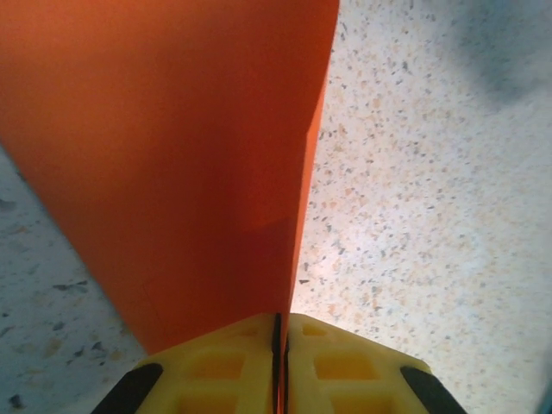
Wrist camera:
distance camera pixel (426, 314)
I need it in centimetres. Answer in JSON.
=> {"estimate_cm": 17.0}
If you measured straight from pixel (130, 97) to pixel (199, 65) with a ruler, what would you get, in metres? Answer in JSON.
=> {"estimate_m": 0.021}
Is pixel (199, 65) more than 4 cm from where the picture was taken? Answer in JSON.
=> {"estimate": true}
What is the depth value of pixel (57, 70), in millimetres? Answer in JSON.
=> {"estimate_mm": 75}
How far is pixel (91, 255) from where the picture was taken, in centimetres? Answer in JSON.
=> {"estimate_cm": 7.9}
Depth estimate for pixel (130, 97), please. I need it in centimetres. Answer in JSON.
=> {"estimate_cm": 8.4}
